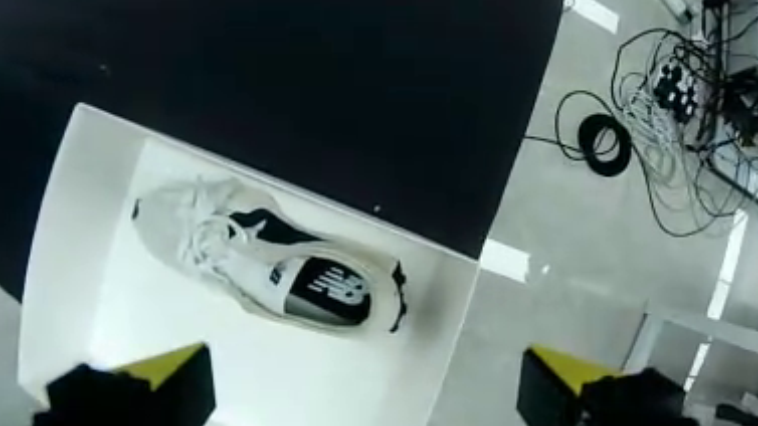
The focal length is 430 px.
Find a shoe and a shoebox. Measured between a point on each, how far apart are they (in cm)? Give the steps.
Shoe: at (222, 234), depth ≈ 37.2 cm
Shoebox: at (320, 416), depth ≈ 44.3 cm
Gap in the image plane ≈ 23.0 cm
Depth gap = 44.3 - 37.2 = 7.1 cm
Straight-line distance = √(gap in the image plane² + depth gap²) = √(23.0² + 7.1²) = 24.1 cm
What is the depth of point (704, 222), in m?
1.165
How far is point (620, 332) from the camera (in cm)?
117.5
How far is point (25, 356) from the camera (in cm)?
31.5
